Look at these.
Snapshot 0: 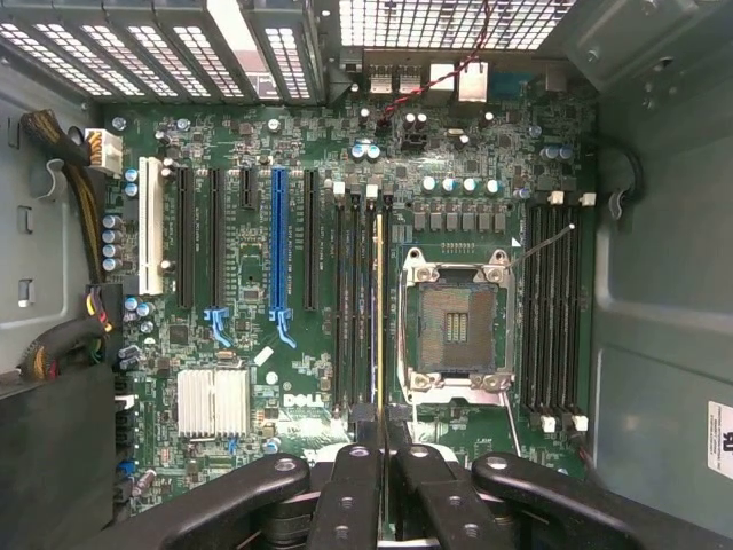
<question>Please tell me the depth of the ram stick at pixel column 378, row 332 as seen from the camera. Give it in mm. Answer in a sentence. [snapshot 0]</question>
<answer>It's about 290 mm away.</answer>
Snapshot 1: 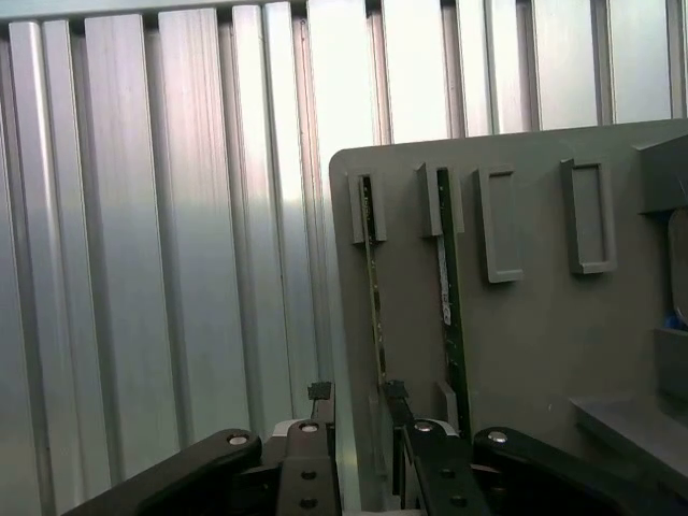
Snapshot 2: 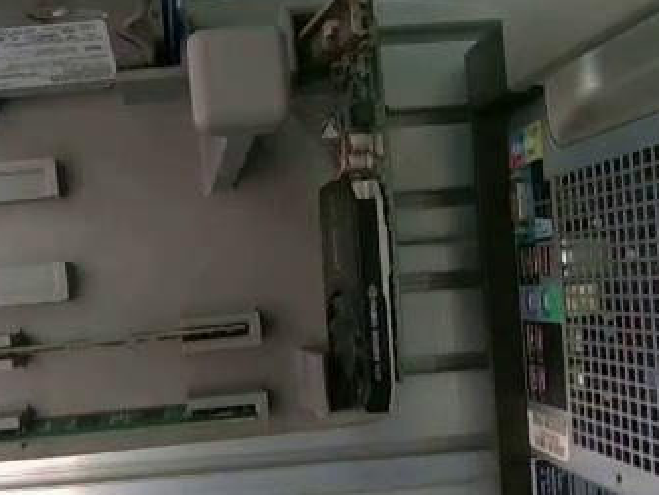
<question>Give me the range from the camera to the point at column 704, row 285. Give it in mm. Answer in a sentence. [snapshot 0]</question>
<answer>Its depth is about 209 mm.</answer>
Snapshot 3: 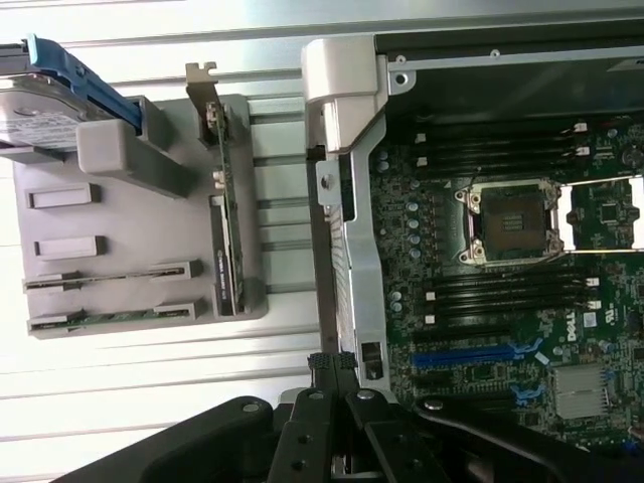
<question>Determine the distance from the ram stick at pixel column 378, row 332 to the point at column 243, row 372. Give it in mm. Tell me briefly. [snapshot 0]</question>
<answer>approx 92 mm</answer>
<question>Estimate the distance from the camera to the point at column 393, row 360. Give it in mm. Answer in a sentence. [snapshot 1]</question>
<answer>The camera is 218 mm from the point at column 393, row 360.</answer>
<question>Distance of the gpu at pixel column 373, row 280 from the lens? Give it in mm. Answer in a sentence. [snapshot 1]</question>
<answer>Its depth is about 210 mm.</answer>
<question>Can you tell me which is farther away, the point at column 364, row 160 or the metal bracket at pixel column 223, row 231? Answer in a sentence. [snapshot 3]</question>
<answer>It's the metal bracket at pixel column 223, row 231.</answer>
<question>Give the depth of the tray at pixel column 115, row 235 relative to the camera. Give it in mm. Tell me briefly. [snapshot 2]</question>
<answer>Somewhere near 351 mm.</answer>
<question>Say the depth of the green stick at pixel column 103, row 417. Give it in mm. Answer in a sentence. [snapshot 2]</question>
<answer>I'd say 344 mm.</answer>
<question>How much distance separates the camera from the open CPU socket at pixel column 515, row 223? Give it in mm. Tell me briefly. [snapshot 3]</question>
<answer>355 mm.</answer>
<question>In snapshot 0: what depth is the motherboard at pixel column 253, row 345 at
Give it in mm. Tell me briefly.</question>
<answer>Somewhere near 297 mm.</answer>
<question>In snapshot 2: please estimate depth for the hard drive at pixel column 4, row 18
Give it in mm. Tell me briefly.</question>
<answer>Roughly 249 mm from the viewpoint.</answer>
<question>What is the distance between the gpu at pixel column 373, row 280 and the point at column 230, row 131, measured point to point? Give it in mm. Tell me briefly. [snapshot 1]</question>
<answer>112 mm</answer>
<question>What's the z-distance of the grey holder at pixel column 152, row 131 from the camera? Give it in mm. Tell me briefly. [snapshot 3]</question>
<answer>Roughly 331 mm from the viewpoint.</answer>
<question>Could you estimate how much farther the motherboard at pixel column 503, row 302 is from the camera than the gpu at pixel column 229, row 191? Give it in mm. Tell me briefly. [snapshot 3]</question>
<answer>by 53 mm</answer>
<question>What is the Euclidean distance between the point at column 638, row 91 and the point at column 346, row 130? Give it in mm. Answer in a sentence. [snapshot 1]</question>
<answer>The distance is about 157 mm.</answer>
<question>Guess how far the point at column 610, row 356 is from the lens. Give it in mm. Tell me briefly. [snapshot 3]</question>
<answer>Around 362 mm.</answer>
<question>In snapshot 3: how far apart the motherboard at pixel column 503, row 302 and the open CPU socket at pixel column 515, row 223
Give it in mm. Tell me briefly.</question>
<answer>~72 mm</answer>
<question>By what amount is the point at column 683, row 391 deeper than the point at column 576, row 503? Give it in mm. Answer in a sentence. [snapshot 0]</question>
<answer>It's 132 mm farther away.</answer>
